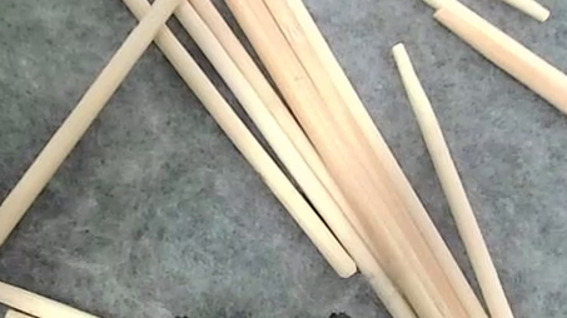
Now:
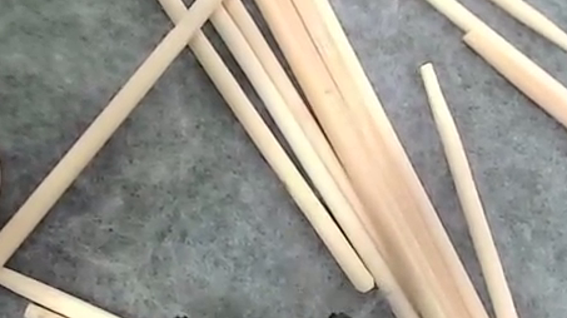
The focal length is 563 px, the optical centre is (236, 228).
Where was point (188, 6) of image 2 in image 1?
[151, 2]
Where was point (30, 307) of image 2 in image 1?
[10, 313]
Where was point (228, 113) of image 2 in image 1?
[198, 107]
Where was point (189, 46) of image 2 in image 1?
[155, 42]
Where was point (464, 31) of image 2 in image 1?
[435, 9]
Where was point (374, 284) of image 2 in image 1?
[357, 269]
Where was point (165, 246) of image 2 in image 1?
[143, 243]
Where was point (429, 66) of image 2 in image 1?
[401, 46]
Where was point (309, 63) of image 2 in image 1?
[278, 51]
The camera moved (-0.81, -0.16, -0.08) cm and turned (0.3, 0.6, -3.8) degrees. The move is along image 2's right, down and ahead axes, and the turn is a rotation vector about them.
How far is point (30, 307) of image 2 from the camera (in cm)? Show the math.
Same point in image 1: (10, 313)
Lens distortion: small
Corrected for the turn = (10, 313) rotated by (-0.3, -0.6, 3.8) degrees = (-2, 301)
Shift in x = -2 - 30 = -32 px
Pixels from centre = -2 - 236 = -238 px
Depth = (focal length * move right - pixels from centre * move ahead) / shift = (563 * (-0.81) - (-238) * (-0.08)) / (-32) = (-456.03 - 19.04) / (-32) = -475.07 / (-32) = 14.8 cm
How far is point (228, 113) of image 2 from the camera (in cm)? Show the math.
Same point in image 1: (198, 107)
Lens distortion: small
Corrected for the turn = (198, 107) rotated by (-0.3, -0.6, 3.8) degrees = (200, 108)
Shift in x = 200 - 228 = -28 px
Pixels from centre = 200 - 236 = -36 px
Depth = (focal length * move right - pixels from centre * move ahead) / shift = (563 * (-0.81) - (-36) * (-0.08)) / (-28) = (-456.03 - 2.88) / (-28) = -458.91 / (-28) = 16.4 cm
